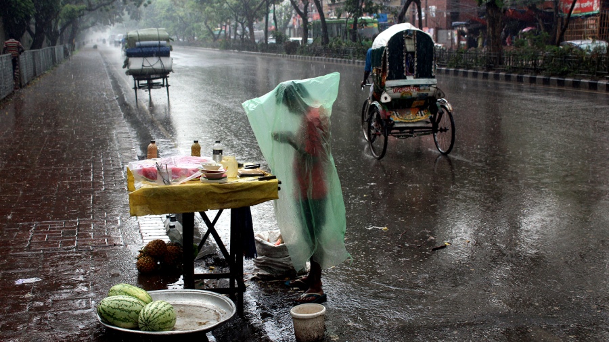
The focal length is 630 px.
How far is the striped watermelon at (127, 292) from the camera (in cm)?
404.7
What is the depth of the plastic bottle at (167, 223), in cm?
599.2
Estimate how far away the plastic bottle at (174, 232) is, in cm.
531.6
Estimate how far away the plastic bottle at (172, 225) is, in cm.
543.4
